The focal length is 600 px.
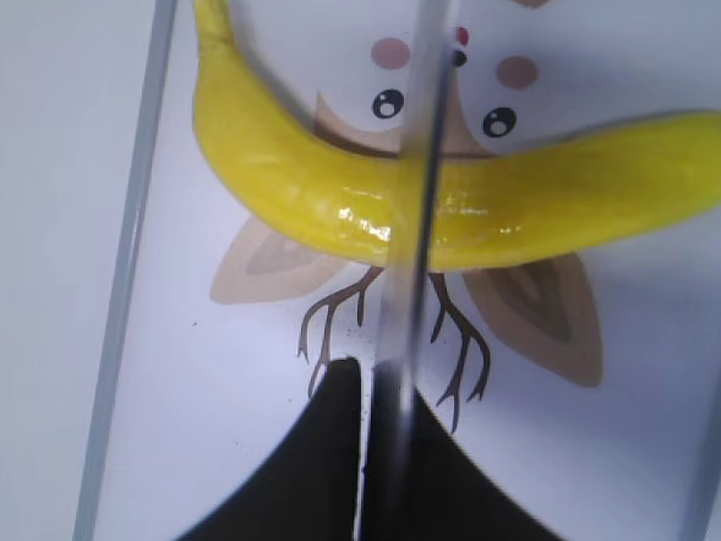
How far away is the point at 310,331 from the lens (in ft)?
0.712

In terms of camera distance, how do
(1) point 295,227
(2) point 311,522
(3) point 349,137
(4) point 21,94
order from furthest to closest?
1. (4) point 21,94
2. (3) point 349,137
3. (1) point 295,227
4. (2) point 311,522

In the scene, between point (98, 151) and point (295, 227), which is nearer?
point (295, 227)

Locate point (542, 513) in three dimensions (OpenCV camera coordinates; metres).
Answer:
(0.063, 0.084, 0.215)

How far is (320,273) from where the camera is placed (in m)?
0.213

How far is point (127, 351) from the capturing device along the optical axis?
228 mm

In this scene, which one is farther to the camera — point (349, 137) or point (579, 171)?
point (349, 137)

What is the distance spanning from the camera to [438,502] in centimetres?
7.3

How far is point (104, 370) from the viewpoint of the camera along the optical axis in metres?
0.230

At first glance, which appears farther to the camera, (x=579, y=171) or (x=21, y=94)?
(x=21, y=94)

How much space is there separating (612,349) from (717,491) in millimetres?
62

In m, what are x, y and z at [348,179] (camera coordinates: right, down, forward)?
(-0.004, -0.027, 0.174)

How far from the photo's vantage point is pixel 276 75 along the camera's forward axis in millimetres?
205

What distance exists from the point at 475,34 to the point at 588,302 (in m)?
0.096

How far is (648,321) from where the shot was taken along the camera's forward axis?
0.662 ft

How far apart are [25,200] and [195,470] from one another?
0.122 metres

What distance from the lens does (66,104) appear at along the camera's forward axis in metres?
0.222

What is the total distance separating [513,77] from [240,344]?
5.23 inches

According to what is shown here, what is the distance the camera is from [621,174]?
16.0cm

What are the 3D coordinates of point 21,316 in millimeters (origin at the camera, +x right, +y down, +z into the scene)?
(-132, 18, 236)

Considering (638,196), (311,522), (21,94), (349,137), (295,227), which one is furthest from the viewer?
(21,94)

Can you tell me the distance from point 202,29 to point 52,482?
185mm

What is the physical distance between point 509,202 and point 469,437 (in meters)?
0.092
